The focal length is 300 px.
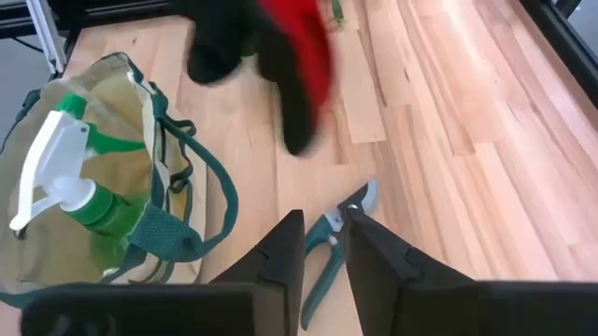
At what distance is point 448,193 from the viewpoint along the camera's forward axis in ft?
1.077

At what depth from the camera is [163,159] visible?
0.241 metres

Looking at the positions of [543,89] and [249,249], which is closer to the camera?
[249,249]

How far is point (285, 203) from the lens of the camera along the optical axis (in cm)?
34.0

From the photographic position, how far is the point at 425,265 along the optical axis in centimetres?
6.6

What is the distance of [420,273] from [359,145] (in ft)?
1.024

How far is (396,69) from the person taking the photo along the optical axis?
16.50 inches

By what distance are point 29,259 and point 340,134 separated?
1.018 feet

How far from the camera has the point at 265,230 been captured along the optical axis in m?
0.328

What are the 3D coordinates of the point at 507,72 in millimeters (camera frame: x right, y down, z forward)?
(280, -130, 400)

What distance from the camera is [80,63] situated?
1.615 feet

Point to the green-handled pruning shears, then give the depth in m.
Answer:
(322, 283), 0.285 m

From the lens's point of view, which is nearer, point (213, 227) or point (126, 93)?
point (126, 93)

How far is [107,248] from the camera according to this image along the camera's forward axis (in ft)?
0.785

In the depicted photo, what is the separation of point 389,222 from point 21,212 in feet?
0.982

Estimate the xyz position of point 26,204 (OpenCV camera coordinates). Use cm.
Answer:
(-16.6, 2.1, 18.5)

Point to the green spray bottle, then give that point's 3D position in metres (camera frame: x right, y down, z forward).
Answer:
[69, 187], at (-0.153, 0.012, 0.203)

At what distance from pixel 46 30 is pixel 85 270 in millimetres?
439

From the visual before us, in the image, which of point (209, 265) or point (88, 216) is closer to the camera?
point (88, 216)
